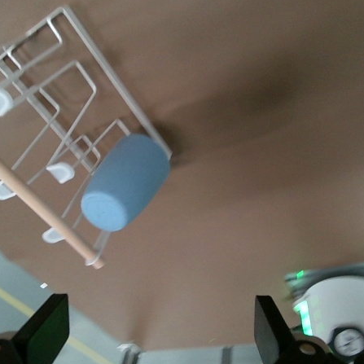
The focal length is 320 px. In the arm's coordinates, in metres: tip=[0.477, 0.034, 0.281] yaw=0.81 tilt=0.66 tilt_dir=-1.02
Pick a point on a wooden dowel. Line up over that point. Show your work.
Wooden dowel: at (1, 172)
Going straight down, the gripper lands at: (218, 79)
Error right in the picture ≈ -0.181 m
Error up in the picture ≈ -0.027 m
Picture right, in the arm's axes = (cos(yaw), sin(yaw)) = (cos(0.81), sin(0.81)) = (0.689, 0.724)
Picture up, in the arm's axes = (-sin(yaw), cos(yaw)) = (-0.724, 0.689)
Move = error right · picture right + error up · picture up = -0.181 · (0.689, 0.724) + (-0.027) · (-0.724, 0.689) = (-0.105, -0.150) m
Target = tip + move = (0.477, 0.034) + (-0.105, -0.150) = (0.372, -0.116) m
Distance to move = √((-0.105)² + (-0.150)²) = 0.183 m
Already lined up (within 0.02 m)? 0.183 ≥ 0.02, so no
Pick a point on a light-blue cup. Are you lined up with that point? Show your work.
Light-blue cup: at (124, 182)
Going straight down, the gripper lands at: (218, 79)
Error right in the picture ≈ -0.079 m
Error up in the picture ≈ -0.057 m
Picture right, in the arm's axes = (cos(yaw), sin(yaw)) = (cos(0.81), sin(0.81)) = (0.689, 0.724)
Picture up, in the arm's axes = (-sin(yaw), cos(yaw)) = (-0.724, 0.689)
Move = error right · picture right + error up · picture up = -0.079 · (0.689, 0.724) + (-0.057) · (-0.724, 0.689) = (-0.013, -0.096) m
Target = tip + move = (0.477, 0.034) + (-0.013, -0.096) = (0.464, -0.062) m
Distance to move = √((-0.013)² + (-0.096)²) = 0.097 m
Lined up (within 0.02 m)? 0.097 ≥ 0.02, so no
